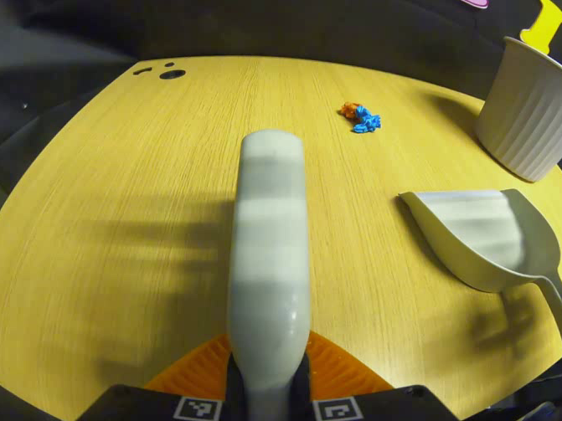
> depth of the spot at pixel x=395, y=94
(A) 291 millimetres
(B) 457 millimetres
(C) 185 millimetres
(B) 457 millimetres
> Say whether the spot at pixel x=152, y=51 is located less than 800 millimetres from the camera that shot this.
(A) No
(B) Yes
(B) Yes
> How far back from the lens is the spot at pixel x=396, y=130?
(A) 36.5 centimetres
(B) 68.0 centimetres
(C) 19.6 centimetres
(A) 36.5 centimetres
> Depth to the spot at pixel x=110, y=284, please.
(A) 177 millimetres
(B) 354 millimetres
(A) 177 millimetres
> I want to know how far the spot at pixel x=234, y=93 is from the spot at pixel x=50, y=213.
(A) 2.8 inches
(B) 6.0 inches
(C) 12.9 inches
(C) 12.9 inches
